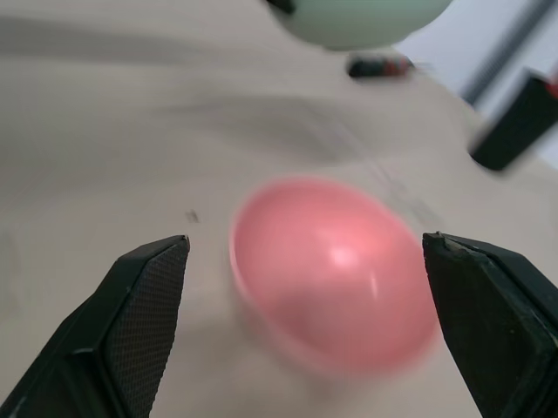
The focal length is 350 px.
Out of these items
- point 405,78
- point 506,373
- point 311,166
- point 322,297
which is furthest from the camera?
point 405,78

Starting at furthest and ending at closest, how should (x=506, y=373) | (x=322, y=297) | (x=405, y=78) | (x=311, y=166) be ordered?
(x=405, y=78) → (x=311, y=166) → (x=322, y=297) → (x=506, y=373)

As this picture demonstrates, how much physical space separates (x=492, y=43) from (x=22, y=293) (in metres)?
0.983

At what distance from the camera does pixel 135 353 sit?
0.066m

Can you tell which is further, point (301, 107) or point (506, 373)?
point (301, 107)

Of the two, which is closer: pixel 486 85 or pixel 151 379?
pixel 151 379

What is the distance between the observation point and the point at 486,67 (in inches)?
31.76

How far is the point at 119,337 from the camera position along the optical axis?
2.40 inches

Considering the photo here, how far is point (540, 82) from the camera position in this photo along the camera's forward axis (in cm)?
40.4

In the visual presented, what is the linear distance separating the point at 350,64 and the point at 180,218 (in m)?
0.413

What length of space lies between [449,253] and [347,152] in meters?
0.325

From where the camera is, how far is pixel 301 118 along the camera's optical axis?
414 mm

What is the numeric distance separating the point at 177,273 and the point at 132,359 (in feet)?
0.100

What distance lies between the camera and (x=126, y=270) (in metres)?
0.073

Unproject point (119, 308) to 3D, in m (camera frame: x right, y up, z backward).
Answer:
(-0.029, -0.019, -0.063)

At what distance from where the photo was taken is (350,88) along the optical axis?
1.704 ft

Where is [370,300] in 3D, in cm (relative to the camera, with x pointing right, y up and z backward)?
(7.1, -6.9, -25.4)

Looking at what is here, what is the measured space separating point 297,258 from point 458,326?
7.00 inches

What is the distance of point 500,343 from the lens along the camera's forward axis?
6.5 cm

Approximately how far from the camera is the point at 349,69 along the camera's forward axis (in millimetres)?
541

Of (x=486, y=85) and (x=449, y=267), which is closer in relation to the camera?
(x=449, y=267)

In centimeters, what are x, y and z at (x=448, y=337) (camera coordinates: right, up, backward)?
(4.3, -3.2, -8.5)
